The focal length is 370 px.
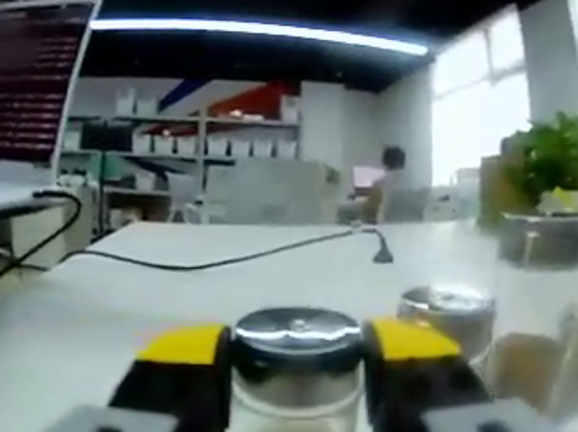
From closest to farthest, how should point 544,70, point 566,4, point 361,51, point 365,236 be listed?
1. point 365,236
2. point 566,4
3. point 544,70
4. point 361,51

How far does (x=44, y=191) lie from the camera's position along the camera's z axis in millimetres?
294

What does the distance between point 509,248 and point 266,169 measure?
1.559m

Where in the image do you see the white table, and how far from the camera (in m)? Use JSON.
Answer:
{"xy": [169, 292], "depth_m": 0.428}

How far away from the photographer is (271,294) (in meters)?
0.452

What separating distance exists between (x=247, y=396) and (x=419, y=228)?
1.159 meters

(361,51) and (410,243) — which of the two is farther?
(361,51)

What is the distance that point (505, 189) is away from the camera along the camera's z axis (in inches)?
39.80

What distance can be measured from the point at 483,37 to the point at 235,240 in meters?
3.759

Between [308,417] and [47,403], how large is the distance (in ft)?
0.565

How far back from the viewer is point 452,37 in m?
3.659

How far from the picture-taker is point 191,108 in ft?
16.810

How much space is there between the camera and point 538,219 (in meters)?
0.150

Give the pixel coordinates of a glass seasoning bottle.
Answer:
[294, 422]

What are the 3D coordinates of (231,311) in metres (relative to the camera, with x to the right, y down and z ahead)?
(-0.062, 0.105, 0.382)

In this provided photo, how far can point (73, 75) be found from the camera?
0.338 metres

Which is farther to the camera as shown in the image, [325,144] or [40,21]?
[325,144]

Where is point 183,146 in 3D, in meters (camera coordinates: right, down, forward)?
(-1.541, -0.977, 5.027)

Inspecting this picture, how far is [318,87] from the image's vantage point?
17.726 feet
